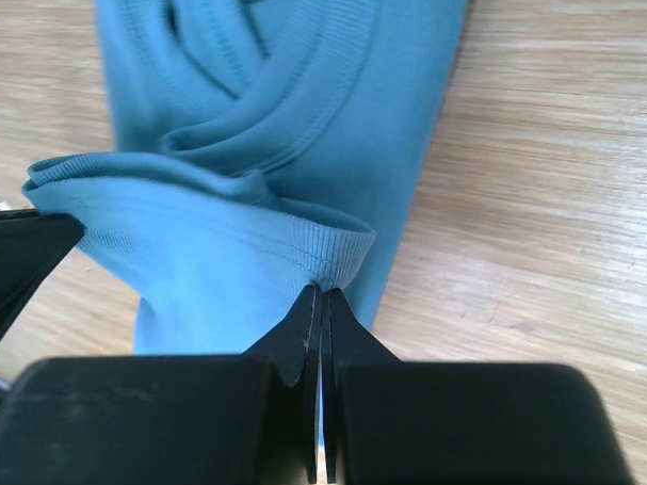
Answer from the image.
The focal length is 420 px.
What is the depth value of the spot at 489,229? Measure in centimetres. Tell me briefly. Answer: About 16.0 cm from the camera.
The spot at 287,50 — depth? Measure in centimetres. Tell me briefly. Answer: Somewhere near 15.8 cm.
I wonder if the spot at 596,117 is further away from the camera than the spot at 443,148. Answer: no
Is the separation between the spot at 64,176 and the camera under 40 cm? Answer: yes
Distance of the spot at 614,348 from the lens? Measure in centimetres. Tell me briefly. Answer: Approximately 15.5 cm.
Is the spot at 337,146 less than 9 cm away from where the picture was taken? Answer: no
